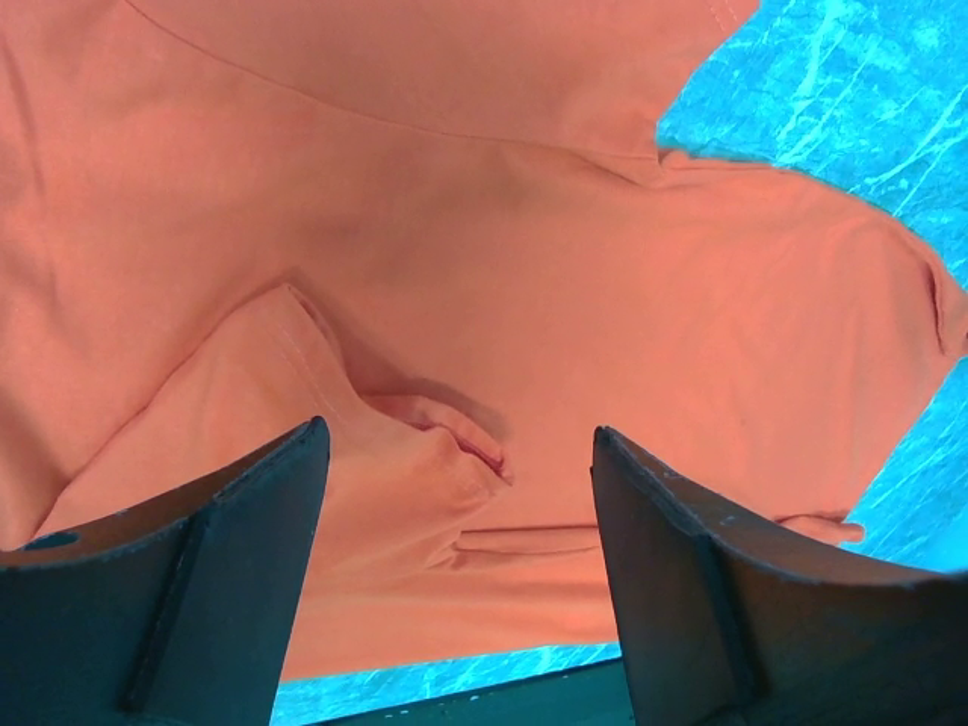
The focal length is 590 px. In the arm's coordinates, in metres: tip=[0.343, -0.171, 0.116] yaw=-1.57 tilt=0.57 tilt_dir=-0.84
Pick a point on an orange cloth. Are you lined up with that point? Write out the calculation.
Orange cloth: pixel (401, 220)
Where the gripper would land: (355, 293)
Error right in the image ≈ 0.020 m
Error up in the image ≈ 0.027 m
Image right, in the arm's axes = (cos(yaw), sin(yaw)) = (cos(-1.57), sin(-1.57)) = (0.001, -1.000)
Image up, in the arm's axes = (-sin(yaw), cos(yaw)) = (1.000, 0.001)
Move = error right × image right + error up × image up = 0.020 × (0.001, -1.000) + 0.027 × (1.000, 0.001) = (0.027, -0.020) m
New position = tip + move = (0.343, -0.171) + (0.027, -0.020) = (0.370, -0.191) m
Length of the move = √(0.027² + (-0.020)²) = 0.034 m
Lined up (within 0.02 m)? 0.034 ≥ 0.02, so no
